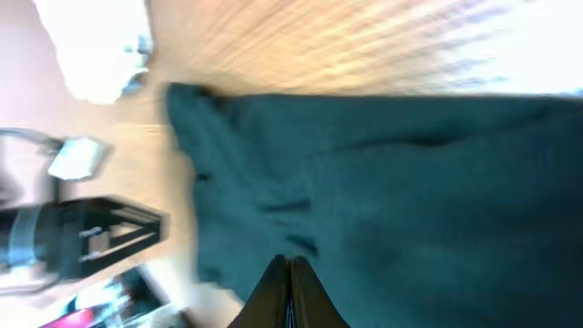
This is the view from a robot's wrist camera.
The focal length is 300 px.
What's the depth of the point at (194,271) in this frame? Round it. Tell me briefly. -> That's 0.38 m.
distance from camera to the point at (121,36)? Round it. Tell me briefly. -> I'd say 0.45 m.
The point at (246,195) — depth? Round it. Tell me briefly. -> That's 0.25 m.
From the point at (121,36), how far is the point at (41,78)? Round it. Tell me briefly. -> Somewhere around 0.64 m.
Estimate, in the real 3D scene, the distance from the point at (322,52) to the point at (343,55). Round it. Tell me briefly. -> Roughly 0.02 m in a straight line.
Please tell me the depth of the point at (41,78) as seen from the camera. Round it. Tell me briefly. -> It's about 0.88 m away.
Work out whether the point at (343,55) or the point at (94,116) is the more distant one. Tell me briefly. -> My answer is the point at (94,116).
